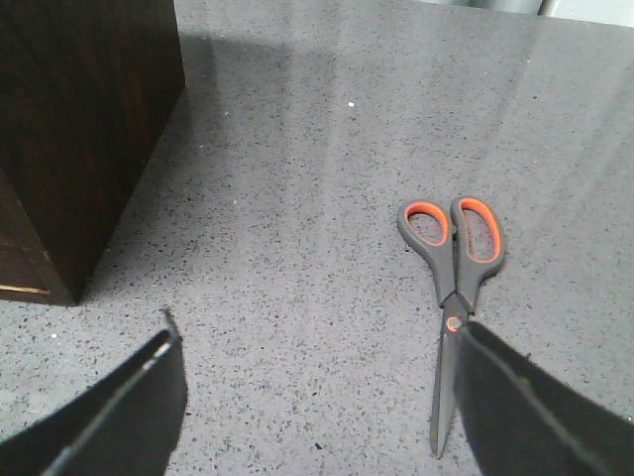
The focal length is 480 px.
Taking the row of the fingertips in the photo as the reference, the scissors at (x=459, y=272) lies above it.
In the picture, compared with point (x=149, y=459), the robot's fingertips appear higher.
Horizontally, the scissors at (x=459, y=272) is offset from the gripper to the right.
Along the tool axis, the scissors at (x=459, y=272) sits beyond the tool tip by 20.2 cm.
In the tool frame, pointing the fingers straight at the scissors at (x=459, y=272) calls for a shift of 9.7 cm to the right and 7.5 cm down.
